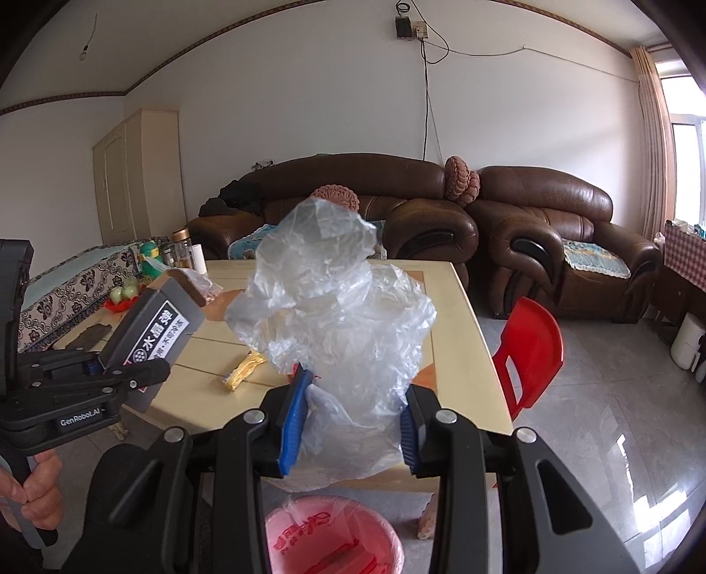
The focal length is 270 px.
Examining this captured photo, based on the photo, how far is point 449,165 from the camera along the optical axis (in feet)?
5.689

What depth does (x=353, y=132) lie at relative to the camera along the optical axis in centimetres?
191.1

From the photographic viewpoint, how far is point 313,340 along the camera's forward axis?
0.100 m

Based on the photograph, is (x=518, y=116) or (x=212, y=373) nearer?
(x=212, y=373)

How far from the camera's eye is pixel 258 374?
0.463 meters

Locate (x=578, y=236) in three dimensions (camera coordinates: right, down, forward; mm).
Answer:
(1730, -468, 1465)

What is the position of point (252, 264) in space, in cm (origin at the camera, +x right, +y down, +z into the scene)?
(-39.4, -13.6, 104.2)

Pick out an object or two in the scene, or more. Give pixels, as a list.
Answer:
- crumpled clear plastic bag [335, 305]

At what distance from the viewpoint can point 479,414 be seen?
0.350m

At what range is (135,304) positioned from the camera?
15.8 cm

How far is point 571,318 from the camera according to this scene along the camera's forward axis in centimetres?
127.3

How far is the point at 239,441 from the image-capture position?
63 millimetres

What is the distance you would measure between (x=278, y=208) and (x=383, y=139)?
1011 mm

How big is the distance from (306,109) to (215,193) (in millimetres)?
1246

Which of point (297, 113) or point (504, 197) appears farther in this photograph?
point (297, 113)

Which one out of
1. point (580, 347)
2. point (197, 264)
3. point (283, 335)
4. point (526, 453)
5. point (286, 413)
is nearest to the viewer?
point (526, 453)

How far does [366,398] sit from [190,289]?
17.4cm

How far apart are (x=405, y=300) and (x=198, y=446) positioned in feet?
0.300
